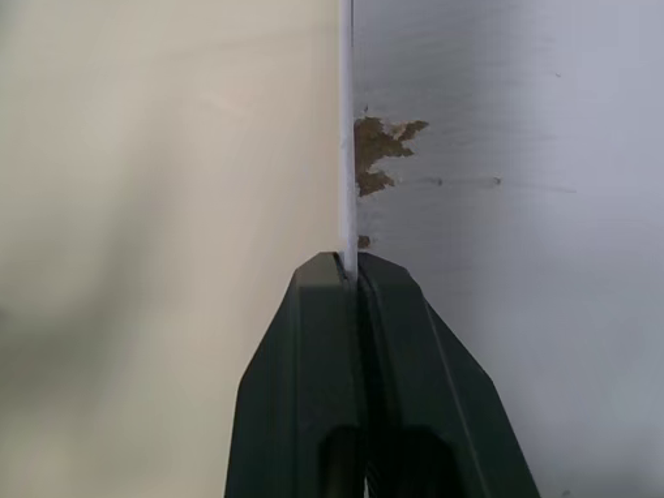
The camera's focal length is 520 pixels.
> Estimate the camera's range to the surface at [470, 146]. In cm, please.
16.9 centimeters
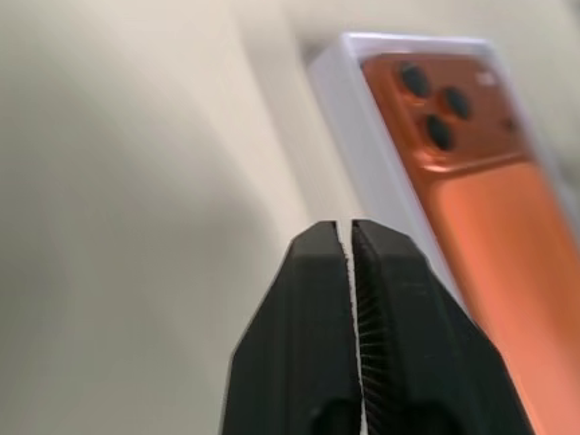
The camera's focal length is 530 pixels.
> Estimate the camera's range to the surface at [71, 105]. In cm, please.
12.6 centimeters
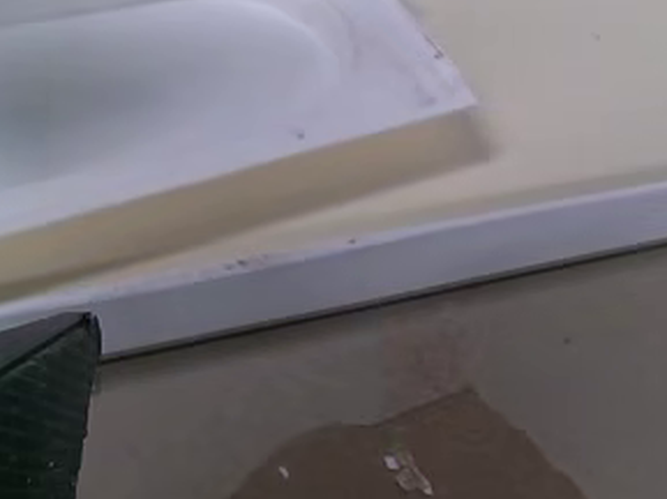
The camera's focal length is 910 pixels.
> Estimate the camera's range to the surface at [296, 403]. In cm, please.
16.3 centimeters
